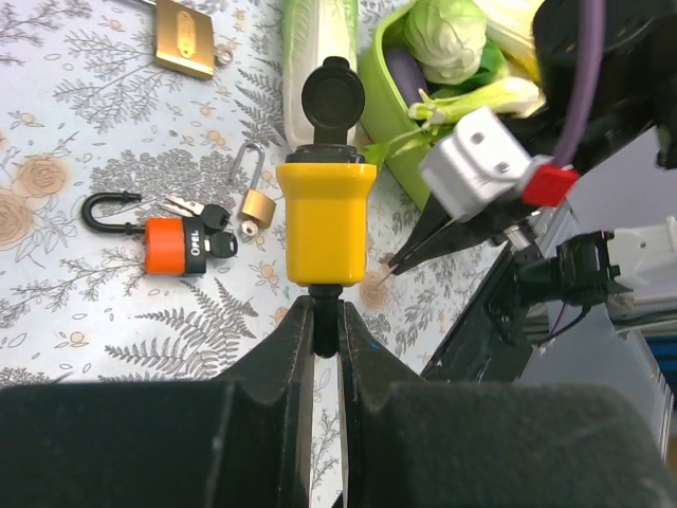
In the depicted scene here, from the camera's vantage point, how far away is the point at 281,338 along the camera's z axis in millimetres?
104

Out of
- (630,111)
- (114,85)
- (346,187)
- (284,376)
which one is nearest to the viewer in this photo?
(284,376)

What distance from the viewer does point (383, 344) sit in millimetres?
438

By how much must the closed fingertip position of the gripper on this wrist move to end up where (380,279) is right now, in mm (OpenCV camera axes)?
(56, 6, 307)

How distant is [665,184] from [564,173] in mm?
687

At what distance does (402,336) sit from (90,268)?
30.9cm

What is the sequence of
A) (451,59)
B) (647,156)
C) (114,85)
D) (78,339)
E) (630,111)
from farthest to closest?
(647,156) → (451,59) → (114,85) → (78,339) → (630,111)

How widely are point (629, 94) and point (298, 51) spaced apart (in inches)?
11.03

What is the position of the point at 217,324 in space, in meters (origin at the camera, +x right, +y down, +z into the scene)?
(-0.091, 0.054, 0.335)

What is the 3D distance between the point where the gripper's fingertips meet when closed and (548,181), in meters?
0.12

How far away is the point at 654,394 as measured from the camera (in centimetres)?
85.2

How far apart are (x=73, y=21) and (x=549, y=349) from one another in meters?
0.71

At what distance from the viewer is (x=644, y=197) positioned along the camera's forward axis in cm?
72.2

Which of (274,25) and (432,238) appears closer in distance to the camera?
(432,238)

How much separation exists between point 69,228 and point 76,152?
0.192 ft

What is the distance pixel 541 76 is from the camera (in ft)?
0.78

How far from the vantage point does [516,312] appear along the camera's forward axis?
59.7cm

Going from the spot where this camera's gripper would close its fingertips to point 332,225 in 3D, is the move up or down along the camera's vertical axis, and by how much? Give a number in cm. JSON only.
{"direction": "up", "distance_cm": 2.7}

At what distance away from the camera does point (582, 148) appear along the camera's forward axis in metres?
0.27

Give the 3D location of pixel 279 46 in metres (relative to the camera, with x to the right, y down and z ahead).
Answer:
(-0.055, -0.231, 0.450)

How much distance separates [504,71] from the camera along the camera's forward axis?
0.56 m

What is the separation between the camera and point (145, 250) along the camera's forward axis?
315 millimetres

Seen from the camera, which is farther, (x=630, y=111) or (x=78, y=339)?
(x=78, y=339)

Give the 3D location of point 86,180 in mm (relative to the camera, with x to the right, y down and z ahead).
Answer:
(-179, -57, 302)

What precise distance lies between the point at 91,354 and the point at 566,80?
33.7 centimetres

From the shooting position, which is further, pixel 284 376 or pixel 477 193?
pixel 477 193

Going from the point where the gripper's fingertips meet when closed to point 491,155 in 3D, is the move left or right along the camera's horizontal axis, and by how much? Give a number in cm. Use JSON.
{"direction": "right", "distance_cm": 8.2}
